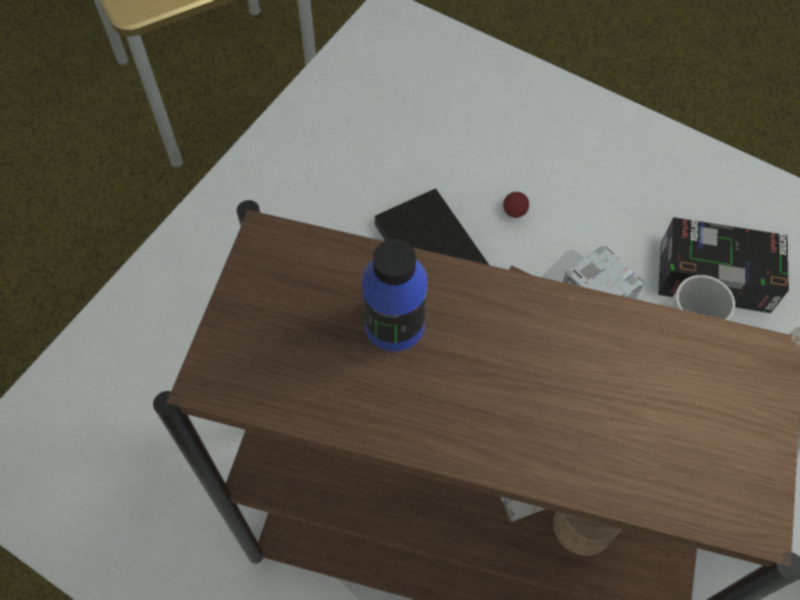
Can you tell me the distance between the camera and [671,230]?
4.179 feet

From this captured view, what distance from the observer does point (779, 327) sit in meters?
1.27

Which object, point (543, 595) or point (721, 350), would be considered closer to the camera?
point (721, 350)

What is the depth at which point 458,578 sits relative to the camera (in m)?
1.08

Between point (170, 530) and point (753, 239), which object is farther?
point (753, 239)

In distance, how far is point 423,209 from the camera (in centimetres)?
133.1

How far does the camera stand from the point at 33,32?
2404 mm

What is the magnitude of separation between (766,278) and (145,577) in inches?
35.65

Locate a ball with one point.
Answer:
[516, 204]

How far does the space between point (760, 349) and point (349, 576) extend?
0.60 metres

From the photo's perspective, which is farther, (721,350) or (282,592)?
(282,592)

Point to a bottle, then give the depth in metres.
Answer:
(394, 296), 0.627 metres

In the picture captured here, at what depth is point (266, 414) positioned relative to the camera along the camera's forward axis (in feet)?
2.19

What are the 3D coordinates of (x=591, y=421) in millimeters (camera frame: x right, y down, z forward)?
(143, 91, 667)

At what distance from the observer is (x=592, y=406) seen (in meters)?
0.67

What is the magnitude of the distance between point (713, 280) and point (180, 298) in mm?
742

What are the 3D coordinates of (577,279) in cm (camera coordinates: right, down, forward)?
(21.3, -2.5, 107.0)

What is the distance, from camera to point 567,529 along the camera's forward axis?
0.83 m

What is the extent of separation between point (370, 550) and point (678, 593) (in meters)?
0.40
